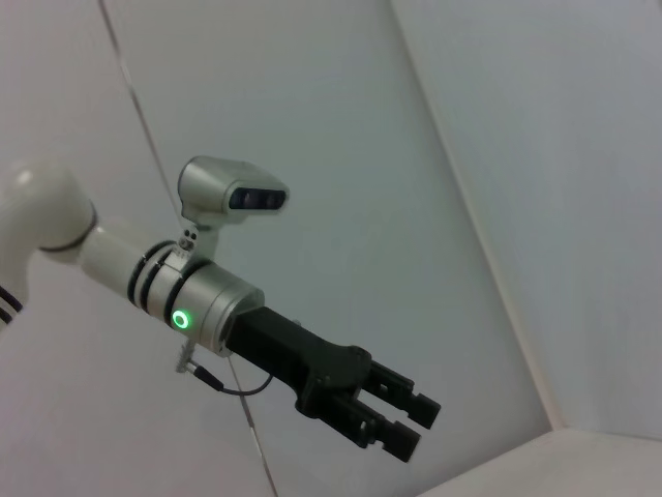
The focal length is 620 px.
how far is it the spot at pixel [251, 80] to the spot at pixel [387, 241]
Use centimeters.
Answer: 28.3
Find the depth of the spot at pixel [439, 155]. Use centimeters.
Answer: 90.9
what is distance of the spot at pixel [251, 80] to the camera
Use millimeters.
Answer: 833
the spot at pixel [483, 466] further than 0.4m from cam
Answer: Yes.
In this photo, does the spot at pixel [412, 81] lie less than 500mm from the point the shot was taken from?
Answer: No.
